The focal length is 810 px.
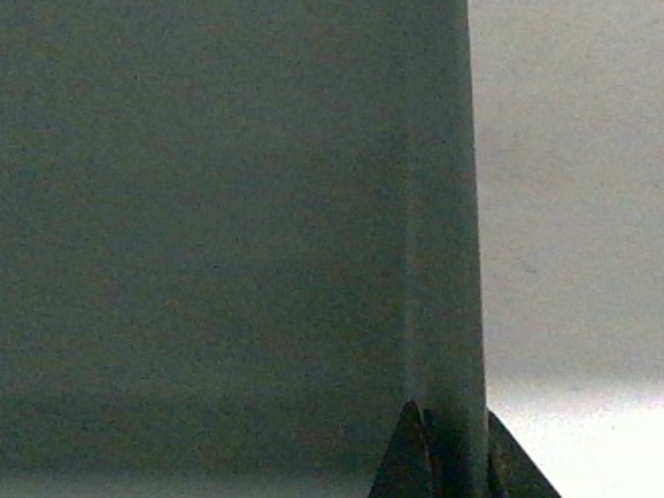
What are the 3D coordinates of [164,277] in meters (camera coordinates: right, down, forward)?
(-0.025, 0.004, 0.122)

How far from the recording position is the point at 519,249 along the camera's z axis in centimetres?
22.6

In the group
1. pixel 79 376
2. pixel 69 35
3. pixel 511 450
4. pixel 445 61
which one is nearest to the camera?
pixel 511 450

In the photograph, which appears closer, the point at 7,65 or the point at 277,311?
the point at 277,311

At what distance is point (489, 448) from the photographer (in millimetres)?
88

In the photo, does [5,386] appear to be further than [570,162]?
No

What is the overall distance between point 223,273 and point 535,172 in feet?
0.476

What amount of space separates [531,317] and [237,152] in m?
0.111

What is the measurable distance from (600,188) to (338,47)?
12.0 cm

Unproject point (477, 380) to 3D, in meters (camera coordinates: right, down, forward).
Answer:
(0.017, 0.016, 0.096)

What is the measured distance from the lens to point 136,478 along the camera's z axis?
10.5cm

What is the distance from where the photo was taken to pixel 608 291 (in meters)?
0.215

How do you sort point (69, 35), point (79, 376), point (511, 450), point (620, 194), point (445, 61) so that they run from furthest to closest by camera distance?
1. point (620, 194)
2. point (69, 35)
3. point (445, 61)
4. point (79, 376)
5. point (511, 450)

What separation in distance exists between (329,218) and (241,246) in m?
0.014

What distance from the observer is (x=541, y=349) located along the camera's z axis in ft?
0.683

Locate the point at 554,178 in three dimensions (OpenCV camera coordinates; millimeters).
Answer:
(67, -21, 239)

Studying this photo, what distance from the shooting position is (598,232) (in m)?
0.226

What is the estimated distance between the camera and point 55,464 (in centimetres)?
10.8

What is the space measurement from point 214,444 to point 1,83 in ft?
0.278

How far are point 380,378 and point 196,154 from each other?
0.169 feet

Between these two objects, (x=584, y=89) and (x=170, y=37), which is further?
(x=584, y=89)

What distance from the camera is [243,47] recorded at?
14.9 centimetres

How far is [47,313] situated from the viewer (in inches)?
4.75
